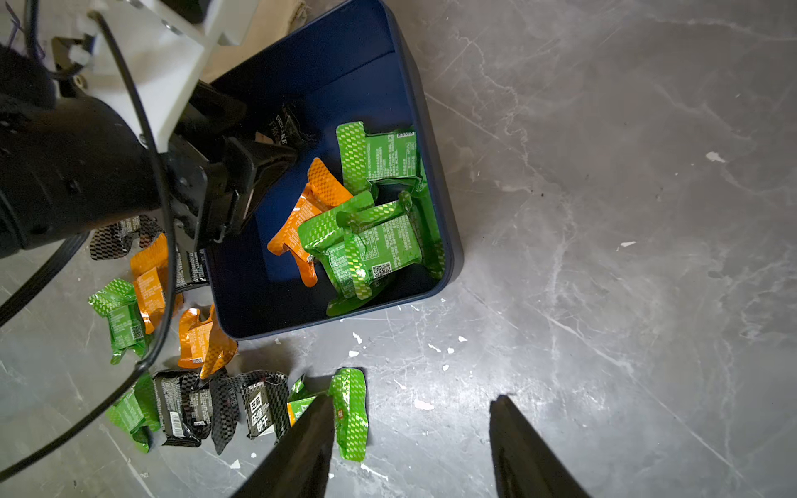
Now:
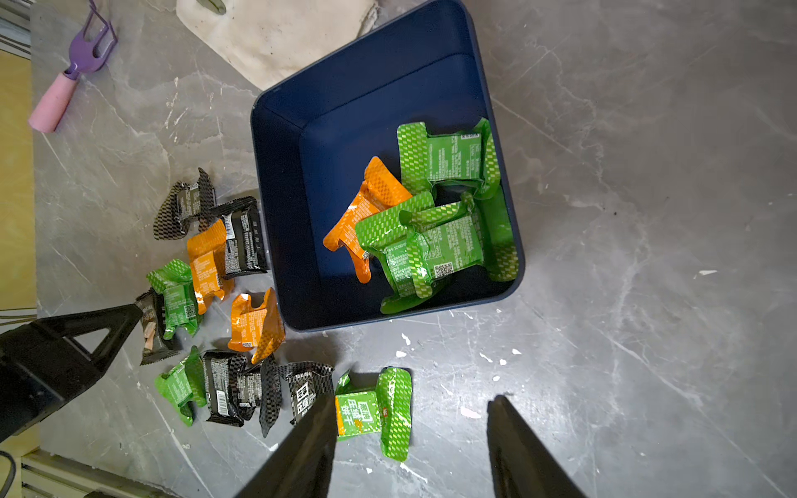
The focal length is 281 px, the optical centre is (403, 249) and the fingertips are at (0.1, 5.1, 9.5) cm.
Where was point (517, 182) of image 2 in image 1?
[451, 171]
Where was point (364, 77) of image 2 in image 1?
[299, 78]
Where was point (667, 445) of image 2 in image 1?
[605, 414]
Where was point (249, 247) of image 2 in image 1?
[194, 259]
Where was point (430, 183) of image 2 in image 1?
[369, 182]
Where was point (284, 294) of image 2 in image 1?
[231, 302]
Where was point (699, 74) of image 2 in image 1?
[606, 56]
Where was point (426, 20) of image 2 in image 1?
[348, 18]
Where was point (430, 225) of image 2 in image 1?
[368, 225]
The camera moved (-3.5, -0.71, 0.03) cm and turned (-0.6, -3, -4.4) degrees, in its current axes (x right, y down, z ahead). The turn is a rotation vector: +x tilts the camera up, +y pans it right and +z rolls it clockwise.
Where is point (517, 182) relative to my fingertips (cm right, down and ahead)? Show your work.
In image 1: (451, 171)
Lens distortion: small
Corrected for the turn = (451, 171) rotated by (0.6, 3, 4.4) degrees = (473, 171)
Shift in x = 473 - 517 = -44 px
Pixels from centre = 473 - 403 = 70 px
Depth = (focal length * move right - pixels from centre * move ahead) / shift = (281 * (-3.5) - 70 * 0.03) / (-44) = (-983.5 - 2.1) / (-44) = -985.6 / (-44) = 22.4 cm
Right of the camera ~ 9.1 cm
Down from the camera ~ -5.0 cm
Offset = (right, down, depth) - fingertips = (9.1, -5.0, 22.4) - (0.1, 5.1, 9.5) = (9.0, -10.1, 12.9) cm
Would closing now pinch that exact spot? no
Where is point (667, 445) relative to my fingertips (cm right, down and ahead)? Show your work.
In image 1: (605, 414)
Lens distortion: small
Corrected for the turn = (605, 414) rotated by (0.6, 3, 4.4) degrees = (613, 432)
Shift in x = 613 - 667 = -54 px
Pixels from centre = 613 - 403 = 210 px
Depth = (focal length * move right - pixels from centre * move ahead) / shift = (281 * (-3.5) - 210 * 0.03) / (-54) = (-983.5 - 6.3) / (-54) = -989.8 / (-54) = 18.3 cm
Right of the camera ~ 17.3 cm
Down from the camera ~ 12.0 cm
Offset = (right, down, depth) - fingertips = (17.3, 12.0, 18.3) - (0.1, 5.1, 9.5) = (17.2, 6.9, 8.8) cm
Would closing now pinch that exact spot? no
